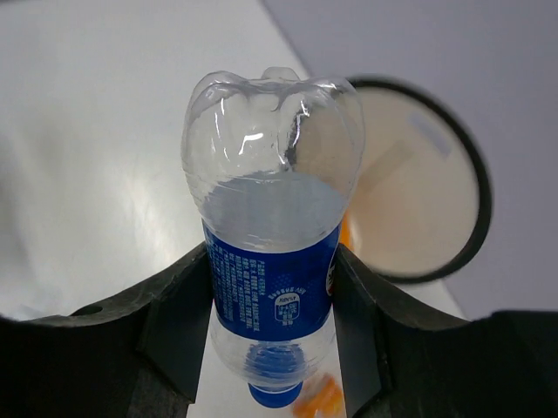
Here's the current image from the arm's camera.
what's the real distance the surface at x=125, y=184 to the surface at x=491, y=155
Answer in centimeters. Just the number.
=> 47.3
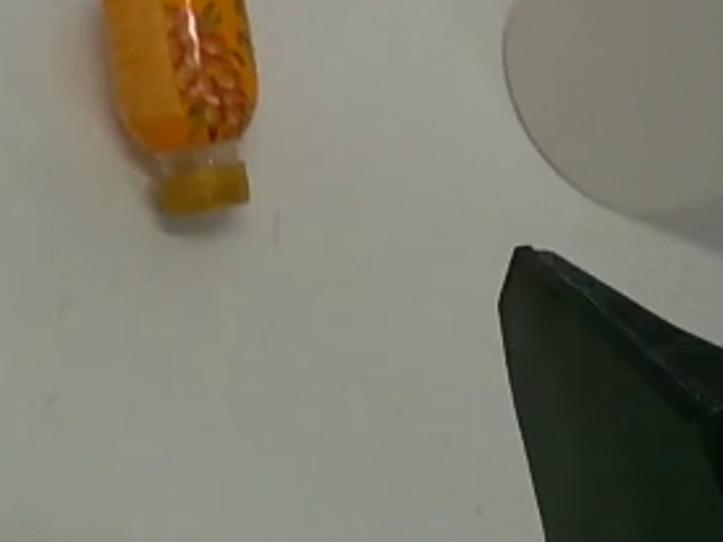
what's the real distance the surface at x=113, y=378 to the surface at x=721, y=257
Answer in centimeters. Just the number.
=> 37.7
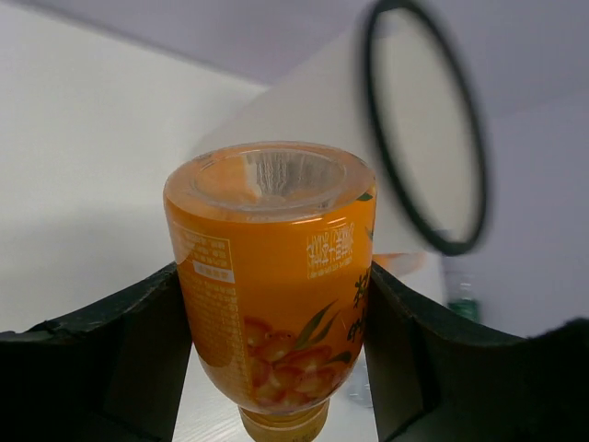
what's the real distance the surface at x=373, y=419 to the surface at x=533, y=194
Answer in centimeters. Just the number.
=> 53.0
